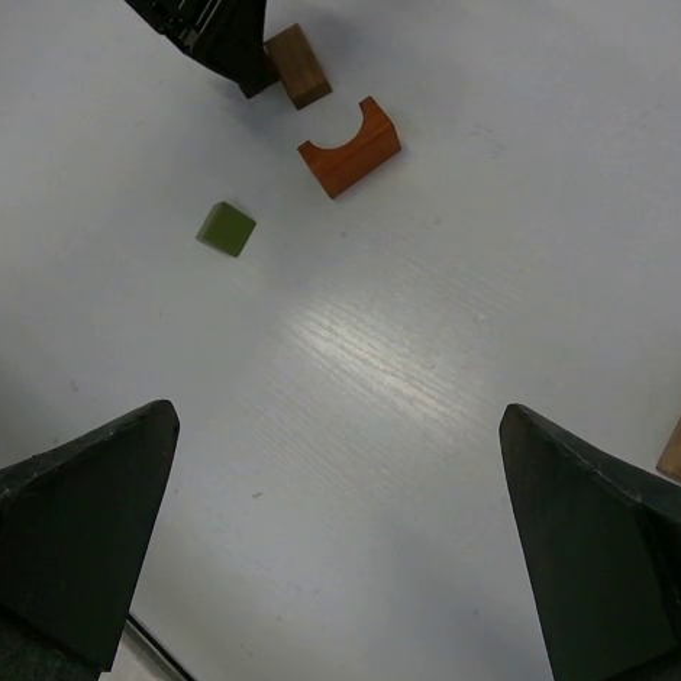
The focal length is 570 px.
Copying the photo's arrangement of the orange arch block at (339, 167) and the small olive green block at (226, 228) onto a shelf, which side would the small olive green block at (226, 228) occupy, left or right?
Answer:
left
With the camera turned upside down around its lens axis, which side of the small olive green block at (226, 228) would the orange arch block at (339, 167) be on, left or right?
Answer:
left
